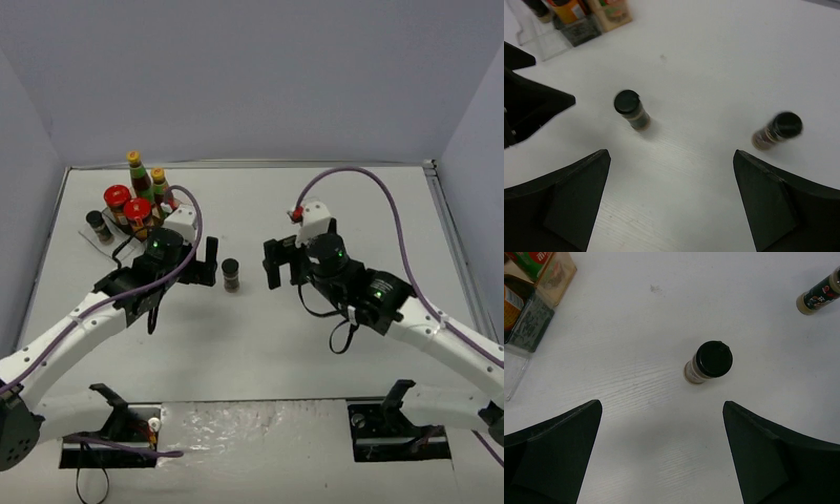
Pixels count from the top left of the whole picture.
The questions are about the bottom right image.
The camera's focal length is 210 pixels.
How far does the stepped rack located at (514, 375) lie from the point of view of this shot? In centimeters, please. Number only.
28.0
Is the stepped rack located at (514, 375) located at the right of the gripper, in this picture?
no
